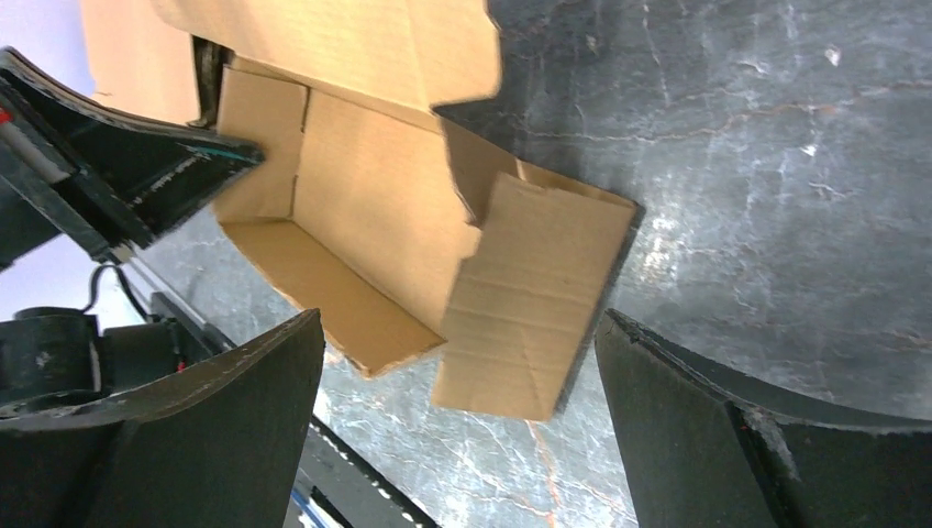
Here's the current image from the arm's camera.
Tell me if the box seen at <409, 231> is further right than the fingers.
No.
Guess how far the box seen at <409, 231> is from the lens. [mm]
235 mm.
